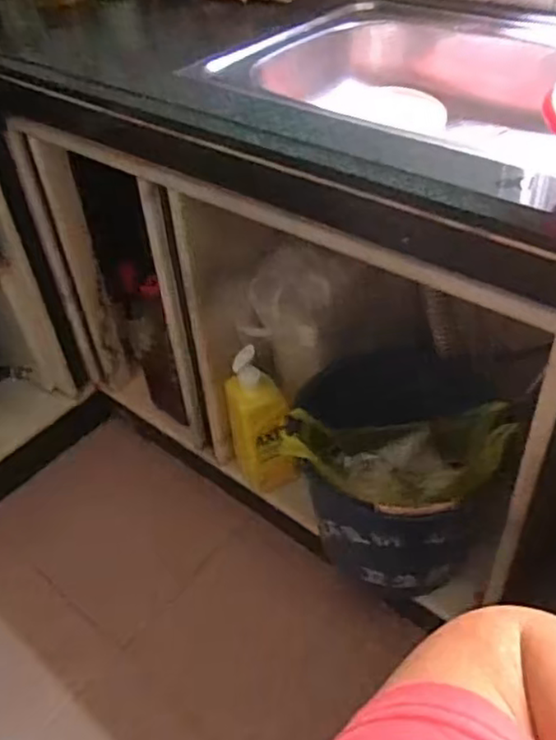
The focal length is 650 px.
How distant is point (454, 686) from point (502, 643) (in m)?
0.024

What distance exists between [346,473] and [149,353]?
51.1 cm

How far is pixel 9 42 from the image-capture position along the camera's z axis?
1.123m

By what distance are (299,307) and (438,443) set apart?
1.005 ft

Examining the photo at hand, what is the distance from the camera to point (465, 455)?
3.313 feet

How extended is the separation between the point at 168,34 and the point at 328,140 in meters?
0.781

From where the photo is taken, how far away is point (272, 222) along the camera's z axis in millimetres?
740

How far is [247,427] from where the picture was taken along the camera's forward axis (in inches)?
42.36

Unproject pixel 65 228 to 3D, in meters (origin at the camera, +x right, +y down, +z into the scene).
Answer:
(-0.363, -0.242, 1.112)

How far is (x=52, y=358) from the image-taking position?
4.296 feet

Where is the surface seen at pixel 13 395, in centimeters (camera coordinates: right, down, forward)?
(-55.5, 5.1, 139.2)

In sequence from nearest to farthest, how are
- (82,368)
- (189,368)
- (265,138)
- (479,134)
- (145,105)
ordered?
1. (265,138)
2. (145,105)
3. (479,134)
4. (189,368)
5. (82,368)

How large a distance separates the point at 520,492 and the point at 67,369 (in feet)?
3.060

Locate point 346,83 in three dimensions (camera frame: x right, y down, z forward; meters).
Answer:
(0.100, -0.417, 0.925)

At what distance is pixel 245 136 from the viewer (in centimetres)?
64.5

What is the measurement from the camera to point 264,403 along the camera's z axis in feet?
3.457

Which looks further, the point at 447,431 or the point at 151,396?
the point at 151,396

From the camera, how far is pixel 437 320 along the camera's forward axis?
1.005 m

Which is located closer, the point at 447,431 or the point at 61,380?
the point at 447,431

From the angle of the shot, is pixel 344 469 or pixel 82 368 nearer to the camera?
pixel 344 469

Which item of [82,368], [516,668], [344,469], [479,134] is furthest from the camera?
[82,368]

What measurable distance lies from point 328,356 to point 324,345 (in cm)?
1.9

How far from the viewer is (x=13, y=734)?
1.239 metres
